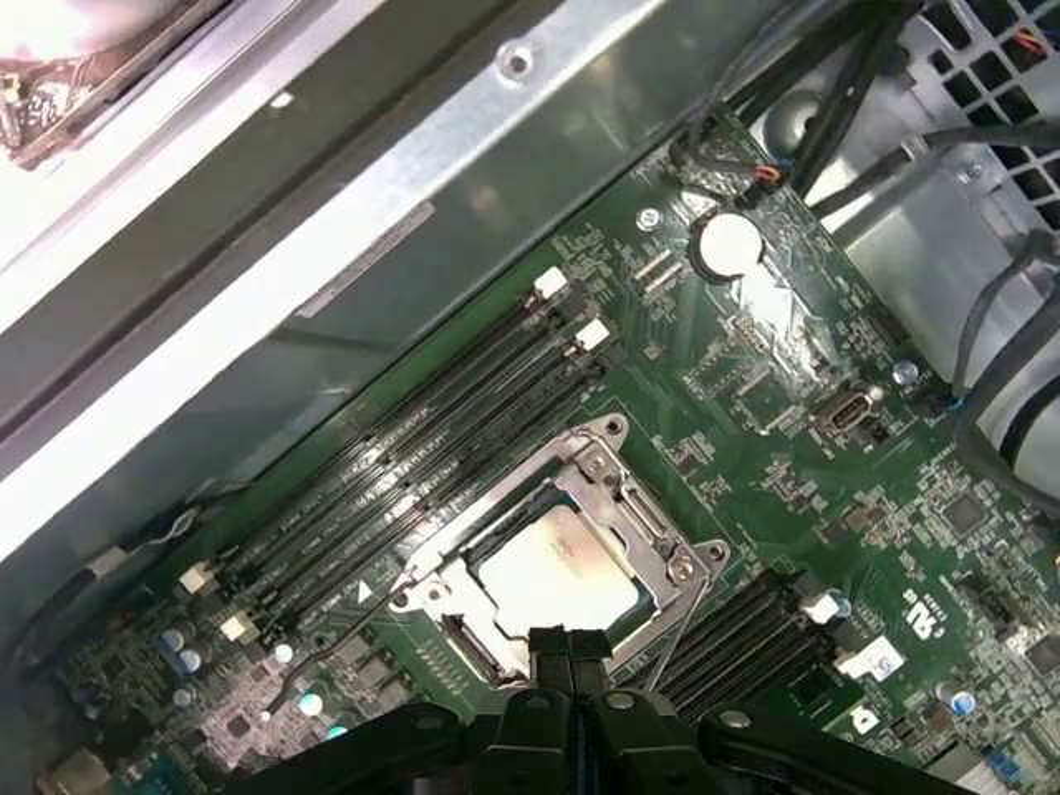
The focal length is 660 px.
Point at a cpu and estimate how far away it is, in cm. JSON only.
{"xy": [555, 573], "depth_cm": 22.1}
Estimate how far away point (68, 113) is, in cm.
24.4
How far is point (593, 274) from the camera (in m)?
0.223
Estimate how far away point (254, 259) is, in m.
0.074
